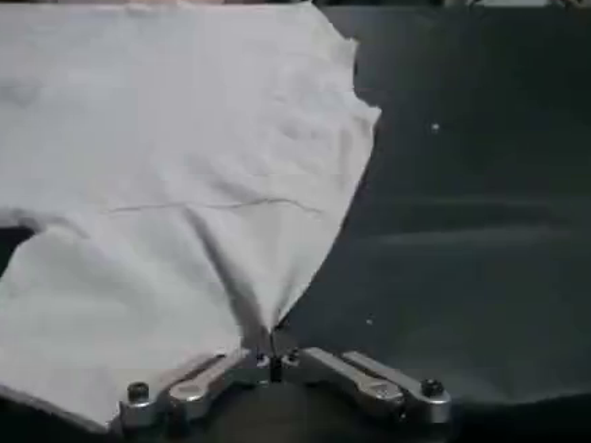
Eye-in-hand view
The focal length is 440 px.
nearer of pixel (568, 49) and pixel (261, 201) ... Pixel (261, 201).
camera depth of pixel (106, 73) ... 462 millimetres.
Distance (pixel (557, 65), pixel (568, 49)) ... 62 millimetres.
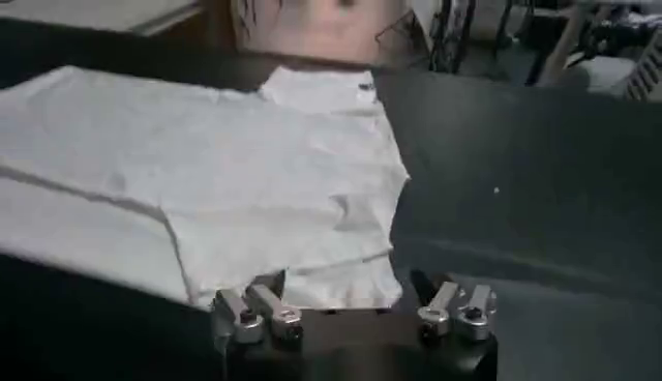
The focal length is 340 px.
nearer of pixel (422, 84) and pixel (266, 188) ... Pixel (266, 188).
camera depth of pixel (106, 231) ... 323 millimetres.
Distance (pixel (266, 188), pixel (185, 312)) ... 151 millimetres.
